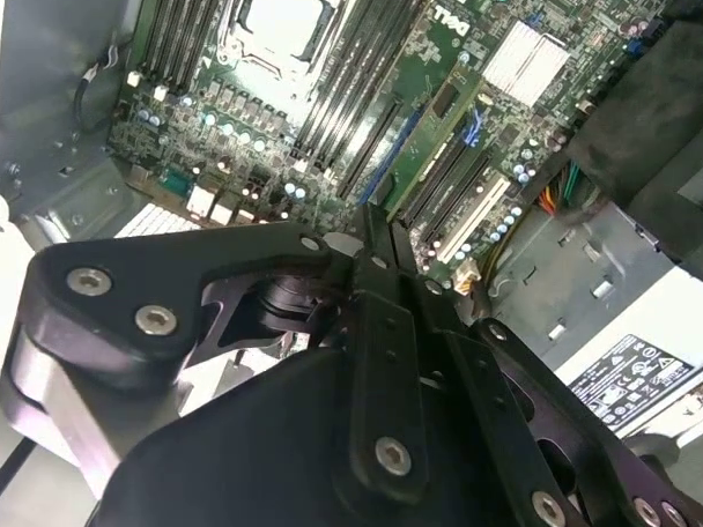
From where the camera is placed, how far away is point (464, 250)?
0.39m

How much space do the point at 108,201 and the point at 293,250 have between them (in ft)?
0.84

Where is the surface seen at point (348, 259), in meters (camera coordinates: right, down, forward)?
(-0.001, -0.001, 0.126)

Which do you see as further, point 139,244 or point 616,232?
point 616,232

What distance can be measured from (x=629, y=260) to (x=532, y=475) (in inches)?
9.08

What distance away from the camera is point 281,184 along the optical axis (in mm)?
377

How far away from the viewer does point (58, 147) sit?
11.62 inches

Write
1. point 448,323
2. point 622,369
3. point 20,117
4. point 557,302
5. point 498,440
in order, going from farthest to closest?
point 557,302
point 622,369
point 20,117
point 448,323
point 498,440

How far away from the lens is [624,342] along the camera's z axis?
258 mm

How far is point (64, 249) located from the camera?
0.07m

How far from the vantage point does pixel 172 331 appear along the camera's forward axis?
7.2 centimetres

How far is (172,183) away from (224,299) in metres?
0.31

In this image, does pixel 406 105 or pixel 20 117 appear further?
pixel 406 105

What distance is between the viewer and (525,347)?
12.0 centimetres

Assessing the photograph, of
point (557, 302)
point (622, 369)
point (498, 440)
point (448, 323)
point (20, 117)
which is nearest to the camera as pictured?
point (498, 440)

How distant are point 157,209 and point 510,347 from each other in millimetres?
307

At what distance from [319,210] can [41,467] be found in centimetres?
175.4

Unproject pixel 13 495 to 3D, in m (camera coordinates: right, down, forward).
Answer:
(-1.102, 0.756, 1.477)

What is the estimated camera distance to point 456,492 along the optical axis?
0.230 feet

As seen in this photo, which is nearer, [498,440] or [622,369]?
[498,440]

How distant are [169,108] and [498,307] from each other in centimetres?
29.9

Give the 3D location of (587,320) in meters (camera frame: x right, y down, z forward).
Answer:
(0.139, 0.034, 0.269)

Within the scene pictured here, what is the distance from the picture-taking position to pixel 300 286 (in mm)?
112
